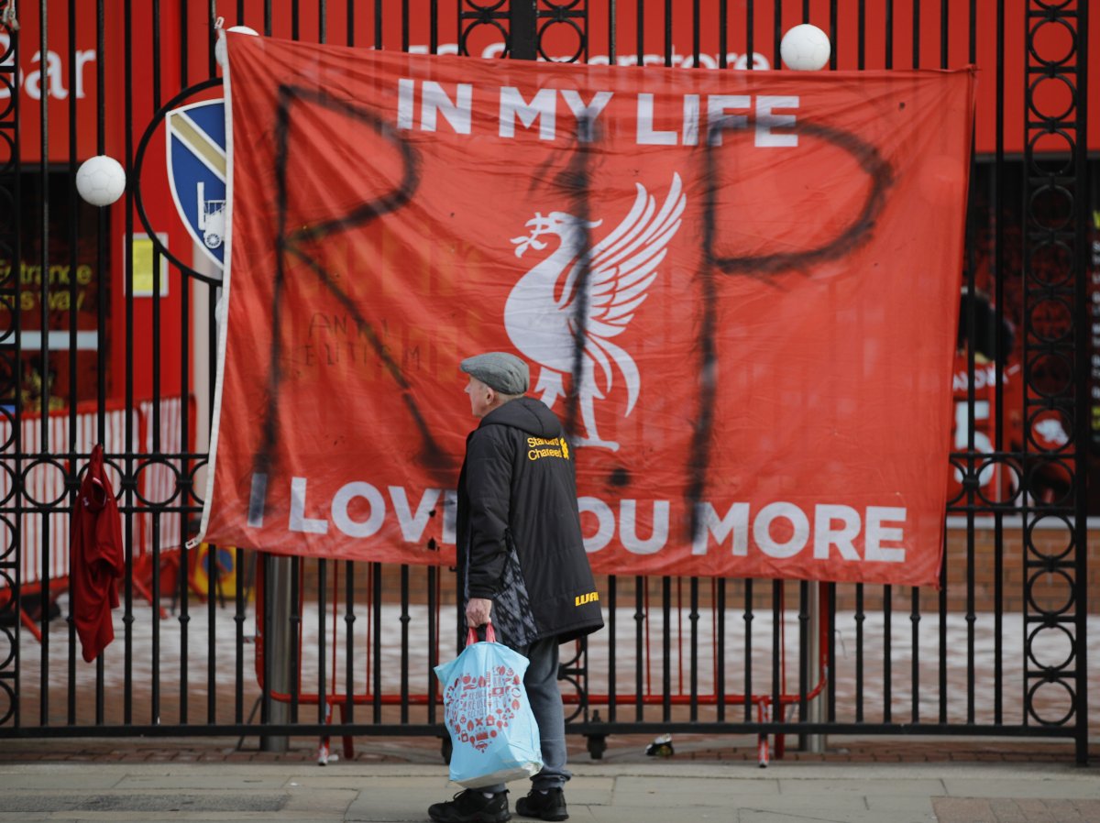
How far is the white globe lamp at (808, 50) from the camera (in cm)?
1389.1
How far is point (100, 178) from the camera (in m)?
14.203
